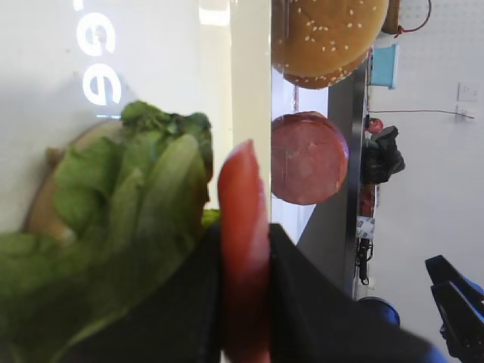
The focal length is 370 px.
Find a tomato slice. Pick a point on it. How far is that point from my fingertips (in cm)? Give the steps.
Where the fingertips would meet: pixel (246, 249), depth: about 12.1 cm
Tomato slice: pixel (246, 249), depth: about 9.4 cm
Ahead = object depth - fingertip depth = 9.4 - 12.1 = -2.7 cm
Right of the fingertips: about 0.0 cm
Down from the fingertips: about -0.6 cm
Straight-line distance = sqrt(ahead^2 + right^2 + down^2) = sqrt((-2.7)^2 + 0.0^2 + (-0.6)^2) = 2.8 cm
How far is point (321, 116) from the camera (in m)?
0.283
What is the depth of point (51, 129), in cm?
11.0
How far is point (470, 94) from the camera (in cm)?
168.0
